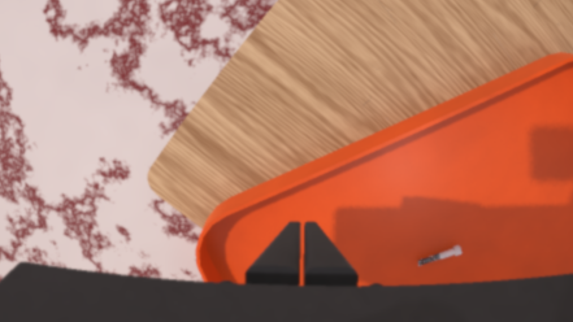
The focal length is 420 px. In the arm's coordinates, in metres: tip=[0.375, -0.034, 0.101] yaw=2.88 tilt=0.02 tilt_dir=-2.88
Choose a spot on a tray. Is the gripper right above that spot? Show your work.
Tray: pixel (463, 188)
Where the gripper would land: (300, 160)
Gap right in the image ≈ 0.096 m
Gap up in the image ≈ -0.016 m
Image right, in the arm's axes = (cos(yaw), sin(yaw)) = (cos(2.88), sin(2.88)) = (-0.966, 0.259)
Image up, in the arm's axes = (-sin(yaw), cos(yaw)) = (-0.259, -0.966)
Move = gap right × image right + gap up × image up = 0.096 × (-0.966, 0.259) + (-0.016) × (-0.259, -0.966) = (-0.089, 0.040) m
Goal = tip + move = (0.375, -0.034) + (-0.089, 0.040) = (0.286, 0.006) m
Distance to move = √((-0.089)² + 0.040²) = 0.098 m
Lined up (within 0.02 m)? 0.098 ≥ 0.02, so no
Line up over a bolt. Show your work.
Bolt: pixel (441, 256)
Where the gripper would land: (300, 160)
Gap right in the image ≈ 0.087 m
Gap up in the image ≈ -0.058 m
Image right, in the arm's axes = (cos(yaw), sin(yaw)) = (cos(2.88), sin(2.88)) = (-0.966, 0.259)
Image up, in the arm's axes = (-sin(yaw), cos(yaw)) = (-0.259, -0.966)
Move = gap right × image right + gap up × image up = 0.087 × (-0.966, 0.259) + (-0.058) × (-0.259, -0.966) = (-0.069, 0.079) m
Goal = tip + move = (0.375, -0.034) + (-0.069, 0.079) = (0.306, 0.045) m
Distance to move = √((-0.069)² + 0.079²) = 0.105 m
Lined up to begin with (within 0.02 m)? 0.105 ≥ 0.02, so no
